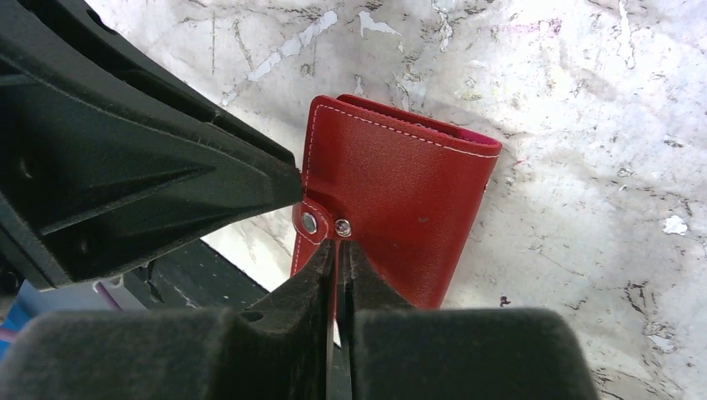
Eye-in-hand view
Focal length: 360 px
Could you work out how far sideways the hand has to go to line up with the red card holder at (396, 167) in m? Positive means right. +0.022
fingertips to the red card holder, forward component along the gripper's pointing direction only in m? 0.018
